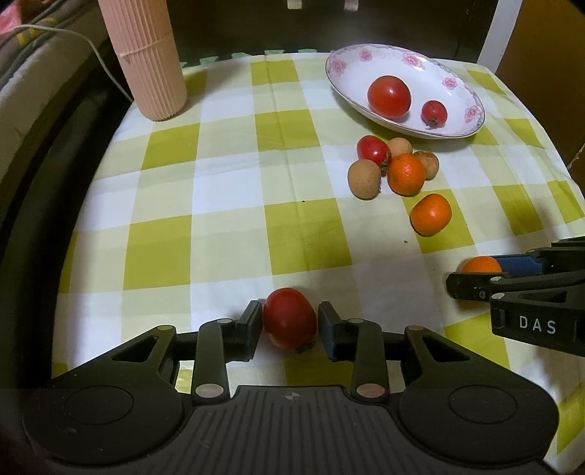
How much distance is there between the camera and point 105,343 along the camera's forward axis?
0.154m

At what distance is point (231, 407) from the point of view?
0.054 meters

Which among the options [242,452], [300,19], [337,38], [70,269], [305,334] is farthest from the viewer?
[337,38]

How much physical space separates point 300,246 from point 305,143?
0.104m

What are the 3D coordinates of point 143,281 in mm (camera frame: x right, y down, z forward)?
(-108, 25, 177)

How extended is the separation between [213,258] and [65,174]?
189 millimetres

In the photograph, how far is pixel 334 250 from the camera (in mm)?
192

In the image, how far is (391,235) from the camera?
7.79 inches

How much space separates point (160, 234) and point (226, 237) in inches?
2.14

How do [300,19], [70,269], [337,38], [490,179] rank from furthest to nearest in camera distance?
[337,38] → [300,19] → [490,179] → [70,269]

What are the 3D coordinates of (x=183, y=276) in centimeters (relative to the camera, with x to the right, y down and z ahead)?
(-7.6, 2.0, 18.0)

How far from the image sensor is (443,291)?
0.178m

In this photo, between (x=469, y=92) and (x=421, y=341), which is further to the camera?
(x=469, y=92)

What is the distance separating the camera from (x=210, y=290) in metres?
0.177

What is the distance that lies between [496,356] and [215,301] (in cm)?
21.3

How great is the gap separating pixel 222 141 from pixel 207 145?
1.5 centimetres

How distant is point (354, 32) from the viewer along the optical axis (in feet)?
0.954

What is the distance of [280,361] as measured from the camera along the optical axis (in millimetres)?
158

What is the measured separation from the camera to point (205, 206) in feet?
0.675

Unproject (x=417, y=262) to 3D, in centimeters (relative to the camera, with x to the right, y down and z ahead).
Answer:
(9.4, 1.2, 18.8)

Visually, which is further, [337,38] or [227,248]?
[337,38]

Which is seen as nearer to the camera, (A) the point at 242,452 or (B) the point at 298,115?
(A) the point at 242,452

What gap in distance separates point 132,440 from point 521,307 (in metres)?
0.151
